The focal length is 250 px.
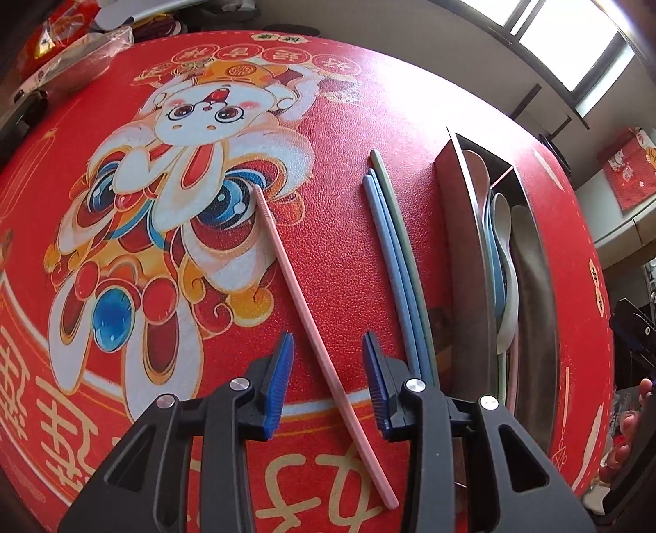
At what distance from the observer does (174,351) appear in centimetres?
11.3

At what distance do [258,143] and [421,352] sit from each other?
0.189m

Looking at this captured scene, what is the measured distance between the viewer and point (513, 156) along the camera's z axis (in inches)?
11.48

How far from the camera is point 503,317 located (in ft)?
0.485

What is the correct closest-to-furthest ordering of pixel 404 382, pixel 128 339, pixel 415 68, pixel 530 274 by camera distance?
pixel 404 382 → pixel 128 339 → pixel 530 274 → pixel 415 68

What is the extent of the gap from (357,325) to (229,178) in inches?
5.06

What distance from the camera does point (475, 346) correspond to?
4.85 inches

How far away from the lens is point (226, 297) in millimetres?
130

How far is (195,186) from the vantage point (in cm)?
15.1

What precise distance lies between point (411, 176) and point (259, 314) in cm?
16.6

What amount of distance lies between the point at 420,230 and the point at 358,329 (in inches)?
3.58

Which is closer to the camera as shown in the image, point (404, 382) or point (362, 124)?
point (404, 382)

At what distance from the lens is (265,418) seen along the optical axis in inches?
2.67

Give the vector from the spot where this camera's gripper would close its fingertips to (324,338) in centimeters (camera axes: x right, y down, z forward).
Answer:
(-0.1, 0.1, 0.4)

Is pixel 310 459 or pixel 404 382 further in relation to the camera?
pixel 310 459

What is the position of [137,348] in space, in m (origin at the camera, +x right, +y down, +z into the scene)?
(-0.105, 0.042, 0.107)

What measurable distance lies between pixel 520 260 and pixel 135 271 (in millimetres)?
299

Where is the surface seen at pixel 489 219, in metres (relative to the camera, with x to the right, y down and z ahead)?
(0.134, -0.044, 0.172)

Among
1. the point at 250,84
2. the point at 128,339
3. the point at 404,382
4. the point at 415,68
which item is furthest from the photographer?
the point at 415,68

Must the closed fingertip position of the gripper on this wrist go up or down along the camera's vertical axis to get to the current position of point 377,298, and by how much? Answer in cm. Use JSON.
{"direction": "up", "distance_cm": 1.9}

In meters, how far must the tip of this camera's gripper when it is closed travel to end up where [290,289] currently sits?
0.032

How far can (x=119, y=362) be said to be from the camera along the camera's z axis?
0.332 feet

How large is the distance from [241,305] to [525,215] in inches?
9.71

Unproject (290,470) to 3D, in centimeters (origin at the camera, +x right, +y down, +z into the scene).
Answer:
(-1.9, 10.5, 10.3)

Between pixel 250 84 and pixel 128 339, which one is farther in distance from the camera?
pixel 250 84

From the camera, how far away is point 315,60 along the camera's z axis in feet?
0.849

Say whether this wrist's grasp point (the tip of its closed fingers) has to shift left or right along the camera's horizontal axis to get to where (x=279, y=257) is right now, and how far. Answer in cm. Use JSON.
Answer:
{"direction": "left", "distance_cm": 2.6}
